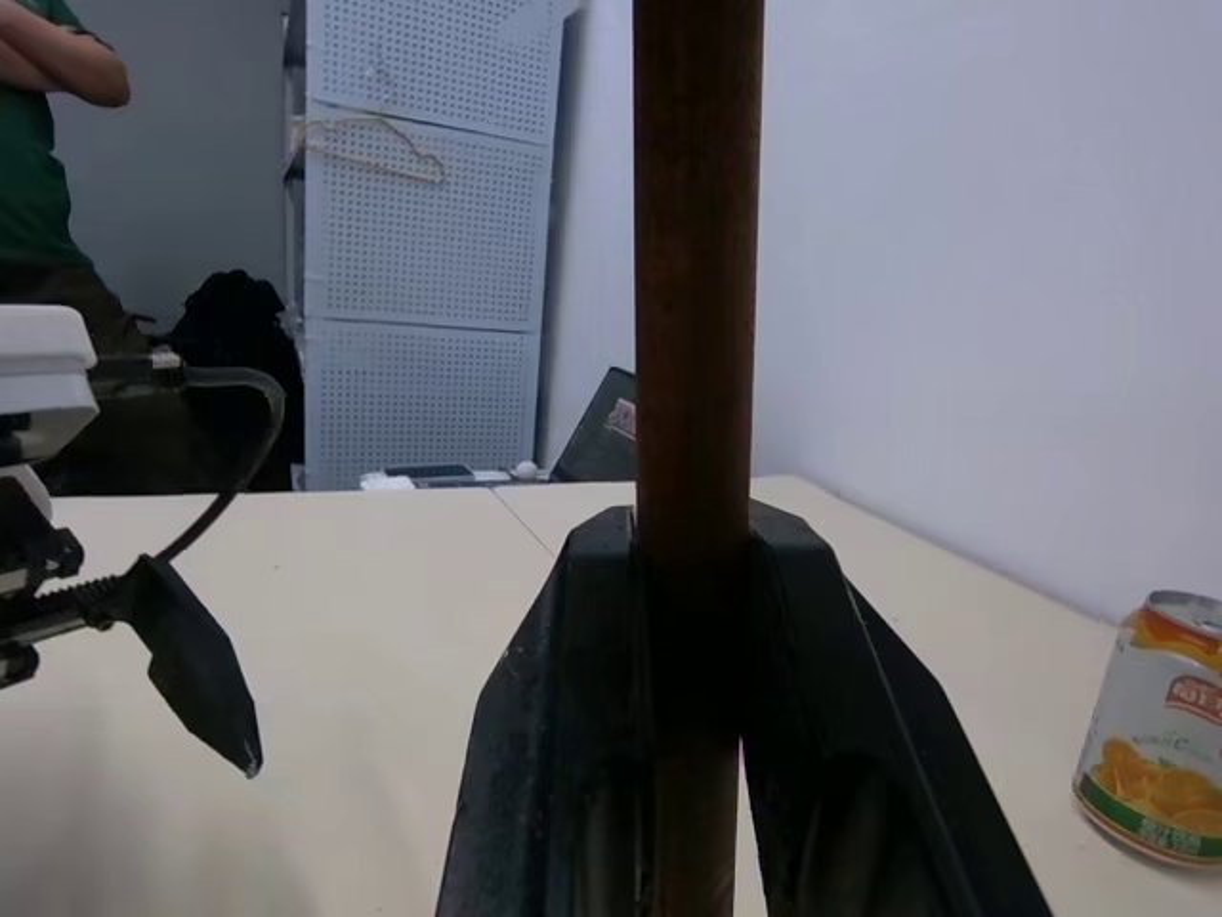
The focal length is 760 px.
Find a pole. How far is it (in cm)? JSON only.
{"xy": [697, 52], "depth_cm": 6.6}
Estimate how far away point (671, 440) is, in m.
0.07
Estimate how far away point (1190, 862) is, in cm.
34.6
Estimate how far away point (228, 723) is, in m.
0.19
